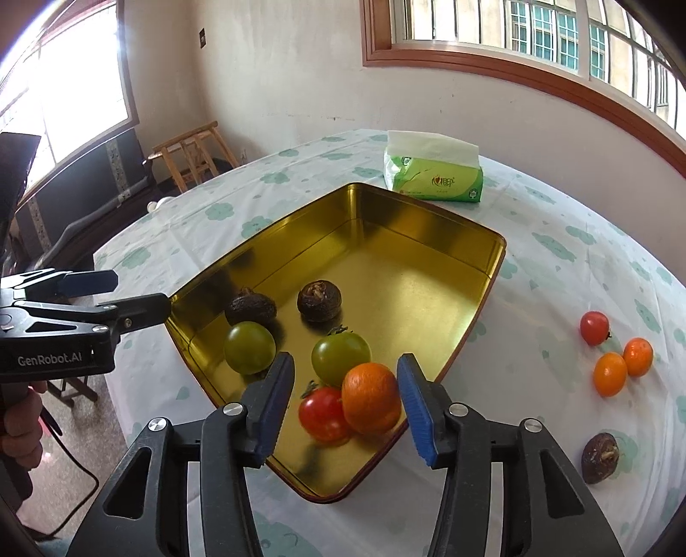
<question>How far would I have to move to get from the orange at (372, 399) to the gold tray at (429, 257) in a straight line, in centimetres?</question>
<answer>17.6 centimetres</answer>
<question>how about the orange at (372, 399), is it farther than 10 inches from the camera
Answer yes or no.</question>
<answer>no</answer>
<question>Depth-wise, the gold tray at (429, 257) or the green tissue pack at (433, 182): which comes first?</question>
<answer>the gold tray</answer>
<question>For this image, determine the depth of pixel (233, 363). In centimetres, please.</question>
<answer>15.8 centimetres</answer>
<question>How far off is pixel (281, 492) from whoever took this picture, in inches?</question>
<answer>4.7 inches</answer>
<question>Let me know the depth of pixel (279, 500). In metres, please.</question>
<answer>0.116 metres</answer>
